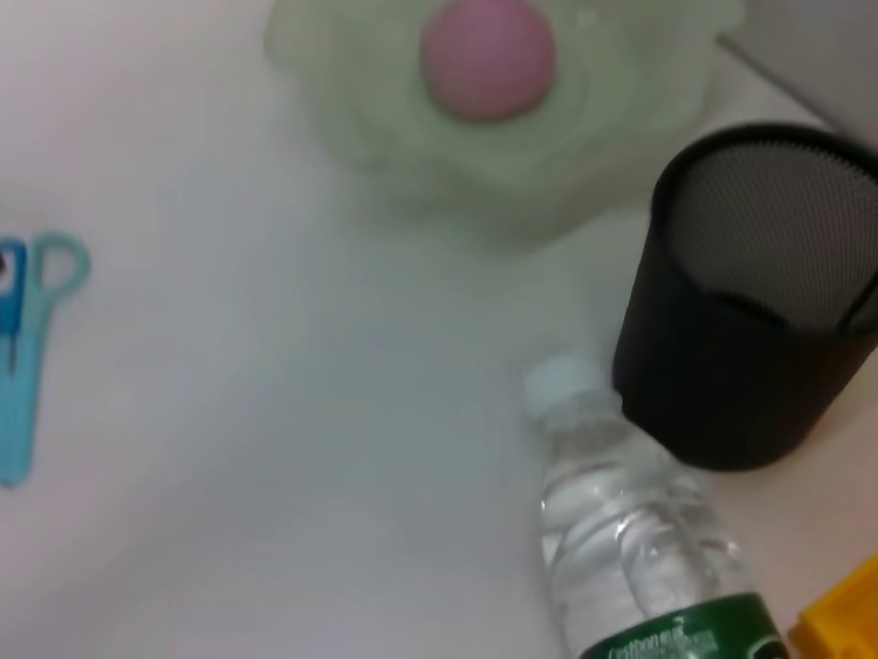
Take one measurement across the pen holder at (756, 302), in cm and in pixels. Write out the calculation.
Physical size ≈ 12.6 cm
Edge pixels: (717, 470), (799, 127)
Apparent size = √((799 − 717)² + (470 − 127)²) = 353 px
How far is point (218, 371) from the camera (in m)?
0.349
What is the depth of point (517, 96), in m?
0.401
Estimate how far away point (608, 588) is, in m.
0.259
